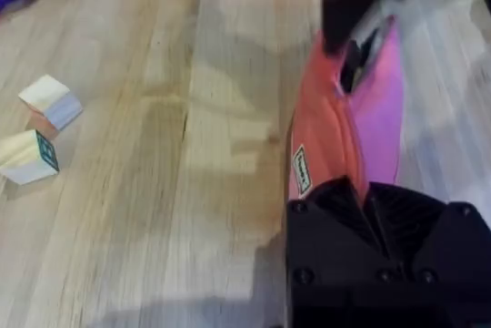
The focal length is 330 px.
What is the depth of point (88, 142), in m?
0.298
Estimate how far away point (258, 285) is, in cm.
25.9
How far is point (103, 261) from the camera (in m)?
0.255
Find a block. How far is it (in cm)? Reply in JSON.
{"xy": [25, 158], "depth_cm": 25.5}
